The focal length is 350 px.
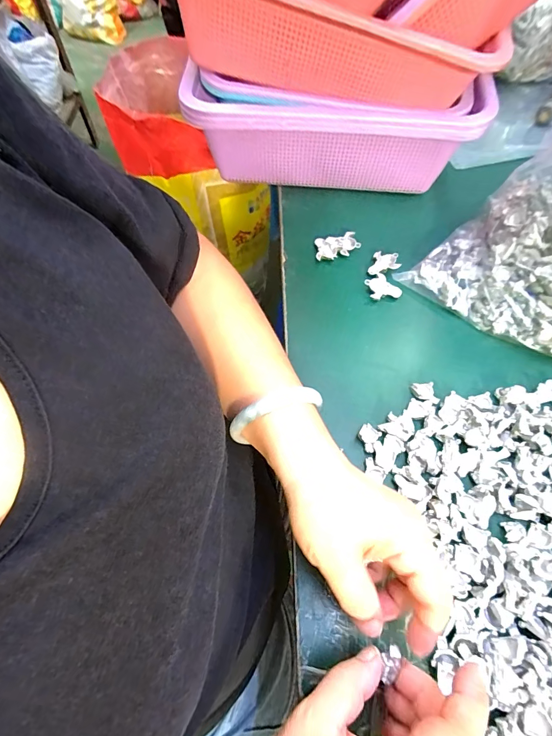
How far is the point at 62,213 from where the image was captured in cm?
15.5

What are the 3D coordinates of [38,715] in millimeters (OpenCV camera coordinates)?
(-77, 113, 94)

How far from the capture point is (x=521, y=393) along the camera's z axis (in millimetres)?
302

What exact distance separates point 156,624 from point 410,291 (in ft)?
1.160

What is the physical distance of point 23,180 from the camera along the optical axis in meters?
0.142

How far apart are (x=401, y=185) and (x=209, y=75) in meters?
0.225

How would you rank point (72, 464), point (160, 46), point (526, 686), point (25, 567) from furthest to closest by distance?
point (160, 46) > point (526, 686) > point (72, 464) > point (25, 567)

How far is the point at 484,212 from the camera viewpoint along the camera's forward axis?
395 mm

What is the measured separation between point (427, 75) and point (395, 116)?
0.113 feet

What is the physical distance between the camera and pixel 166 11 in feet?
3.128

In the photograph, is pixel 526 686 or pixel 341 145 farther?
pixel 341 145

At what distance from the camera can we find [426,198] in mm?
462

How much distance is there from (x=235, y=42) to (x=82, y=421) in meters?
0.367

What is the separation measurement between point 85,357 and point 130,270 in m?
0.056

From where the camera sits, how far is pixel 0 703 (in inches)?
3.56

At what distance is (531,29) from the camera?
0.517 m

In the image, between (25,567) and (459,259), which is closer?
(25,567)

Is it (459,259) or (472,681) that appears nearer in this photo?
(472,681)

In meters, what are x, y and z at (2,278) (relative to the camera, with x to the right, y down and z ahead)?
(-0.097, -0.029, 0.126)

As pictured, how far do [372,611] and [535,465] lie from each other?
0.177m

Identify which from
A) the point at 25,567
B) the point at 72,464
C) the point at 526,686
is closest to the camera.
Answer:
the point at 25,567

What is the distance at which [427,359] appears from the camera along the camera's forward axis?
12.92 inches

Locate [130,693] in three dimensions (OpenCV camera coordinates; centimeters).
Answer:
(-5.7, 12.8, 11.6)
